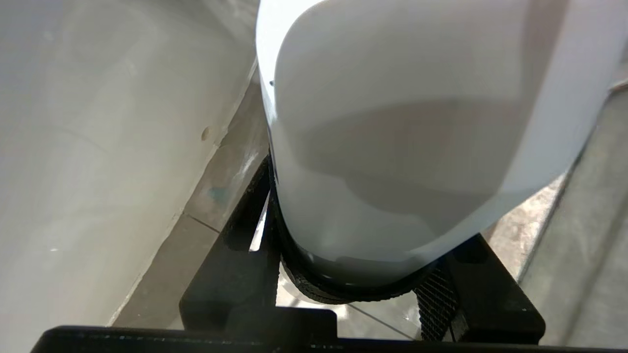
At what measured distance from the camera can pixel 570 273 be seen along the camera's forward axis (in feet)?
0.955

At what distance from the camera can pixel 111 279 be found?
0.316m

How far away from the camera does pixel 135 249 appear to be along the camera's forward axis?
329mm

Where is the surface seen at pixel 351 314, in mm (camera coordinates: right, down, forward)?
(39, 154, 350)

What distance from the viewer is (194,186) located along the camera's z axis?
1.213 ft

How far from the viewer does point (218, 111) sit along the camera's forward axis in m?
0.369

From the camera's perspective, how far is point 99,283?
0.993 feet

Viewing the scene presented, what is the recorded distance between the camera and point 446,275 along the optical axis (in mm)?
78

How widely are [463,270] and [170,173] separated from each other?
12.96 inches

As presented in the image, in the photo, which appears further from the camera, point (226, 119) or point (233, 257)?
point (226, 119)

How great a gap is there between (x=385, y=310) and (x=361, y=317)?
0.028 metres

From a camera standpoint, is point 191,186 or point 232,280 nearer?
point 232,280

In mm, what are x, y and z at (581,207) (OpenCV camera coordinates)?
(246, 29, 290)

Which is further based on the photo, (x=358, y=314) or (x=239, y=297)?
(x=358, y=314)

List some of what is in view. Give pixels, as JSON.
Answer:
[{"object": "white bottle", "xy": [417, 122]}]

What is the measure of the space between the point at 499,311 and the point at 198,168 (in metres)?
0.350

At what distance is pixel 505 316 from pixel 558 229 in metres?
0.289

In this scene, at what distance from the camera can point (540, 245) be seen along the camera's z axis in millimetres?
287
